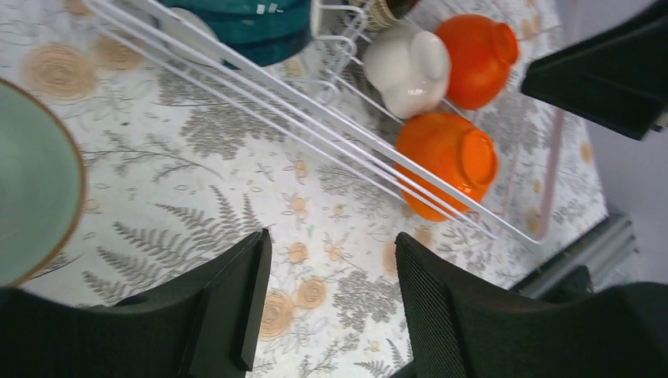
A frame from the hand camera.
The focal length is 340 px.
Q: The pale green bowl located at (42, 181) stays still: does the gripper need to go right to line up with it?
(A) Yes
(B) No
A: B
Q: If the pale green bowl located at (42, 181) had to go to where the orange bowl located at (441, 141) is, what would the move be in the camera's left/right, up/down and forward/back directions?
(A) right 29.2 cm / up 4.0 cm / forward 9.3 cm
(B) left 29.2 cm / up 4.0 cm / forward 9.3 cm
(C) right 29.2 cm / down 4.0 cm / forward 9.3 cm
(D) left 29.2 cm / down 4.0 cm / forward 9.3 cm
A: A
